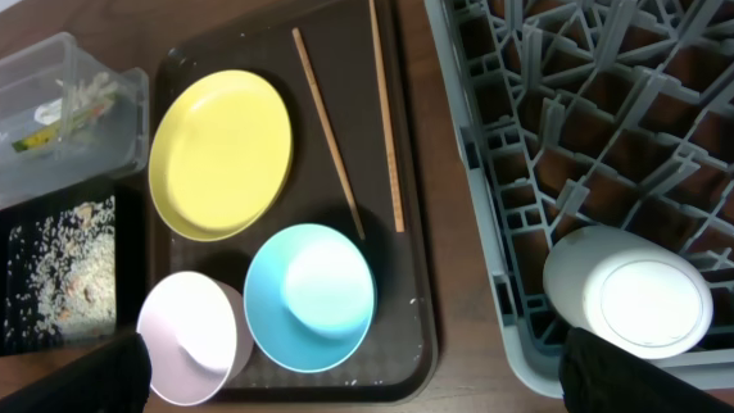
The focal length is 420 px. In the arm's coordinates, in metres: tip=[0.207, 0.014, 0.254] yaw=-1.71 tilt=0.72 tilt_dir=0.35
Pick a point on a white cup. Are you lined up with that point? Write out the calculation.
White cup: pixel (625, 289)
Spot straight below the gripper: (473, 316)
Error right in the image ≈ 0.086 m
Error up in the image ≈ 0.020 m
Image right, in the arm's axes = (cos(yaw), sin(yaw)) = (cos(-1.71), sin(-1.71)) = (-0.139, -0.990)
Image up, in the arm's axes = (-sin(yaw), cos(yaw)) = (0.990, -0.139)
Move = error right × image right + error up × image up = 0.086 × (-0.139, -0.990) + 0.020 × (0.990, -0.139) = (0.008, -0.088) m
Target = tip + move = (0.207, 0.014) + (0.008, -0.088) = (0.215, -0.074) m
Distance to move = √(0.008² + (-0.088)²) = 0.088 m
Lined up (within 0.02 m)? 0.088 ≥ 0.02, so no
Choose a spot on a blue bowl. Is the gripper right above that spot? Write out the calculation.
Blue bowl: pixel (308, 282)
Spot straight below the gripper: (473, 316)
Error right in the image ≈ -0.143 m
Error up in the image ≈ 0.028 m
Image right, in the arm's axes = (cos(yaw), sin(yaw)) = (cos(-1.71), sin(-1.71)) = (-0.139, -0.990)
Image up, in the arm's axes = (-sin(yaw), cos(yaw)) = (0.990, -0.139)
Move = error right × image right + error up × image up = -0.143 × (-0.139, -0.990) + 0.028 × (0.990, -0.139) = (0.048, 0.138) m
Target = tip + move = (0.207, 0.014) + (0.048, 0.138) = (0.255, 0.152) m
Distance to move = √(0.048² + 0.138²) = 0.146 m
Lined up (within 0.02 m)? 0.146 ≥ 0.02, so no
